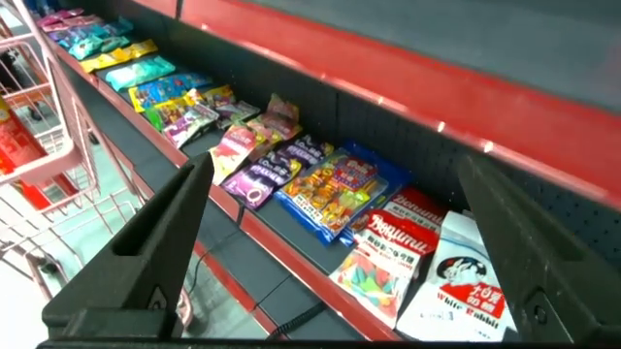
The depth of point (265, 158) is 763mm.
The depth of point (282, 224) is 627mm.
The depth gap between point (378, 218) and the farther point (118, 59) is 621mm.
The estimated depth of point (283, 122) from the camera is 866mm.
The distance of point (227, 239) from point (378, 218) is about 658mm.
Measured from the camera, point (114, 132) is 1501mm away.
Point (227, 239) has a depth from the camera of 1080mm.
The segment joining point (114, 132) and point (265, 158) has a length of 1110mm.
